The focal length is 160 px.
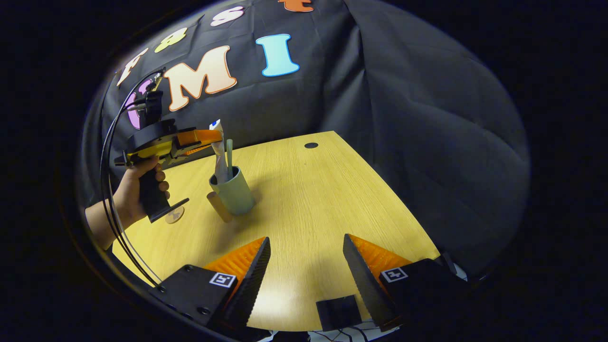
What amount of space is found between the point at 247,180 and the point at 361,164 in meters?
0.355

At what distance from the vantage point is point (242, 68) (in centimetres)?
48.2

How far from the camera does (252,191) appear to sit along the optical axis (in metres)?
0.395

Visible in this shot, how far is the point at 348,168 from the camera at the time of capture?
429mm

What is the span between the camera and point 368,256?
0.097 m

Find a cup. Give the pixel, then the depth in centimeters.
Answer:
[235,192], 29.8 centimeters

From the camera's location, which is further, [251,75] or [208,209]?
[251,75]

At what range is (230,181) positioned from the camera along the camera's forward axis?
11.04 inches

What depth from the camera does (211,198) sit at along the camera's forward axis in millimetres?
240

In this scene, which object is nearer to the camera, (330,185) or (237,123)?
(330,185)

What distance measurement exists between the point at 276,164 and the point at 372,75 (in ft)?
2.286

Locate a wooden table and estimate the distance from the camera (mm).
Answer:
[304, 204], 331 mm

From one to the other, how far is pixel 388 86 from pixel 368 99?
0.537 feet

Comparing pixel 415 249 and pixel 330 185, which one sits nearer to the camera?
pixel 415 249

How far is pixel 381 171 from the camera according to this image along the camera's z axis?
82.9 cm

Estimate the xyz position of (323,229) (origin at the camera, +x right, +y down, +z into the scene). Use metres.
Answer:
(0.035, 0.115, 0.268)

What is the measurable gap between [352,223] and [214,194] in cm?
27.0

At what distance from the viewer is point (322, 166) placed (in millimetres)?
458

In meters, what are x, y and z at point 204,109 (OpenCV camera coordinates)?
(-0.480, -0.356, 0.548)
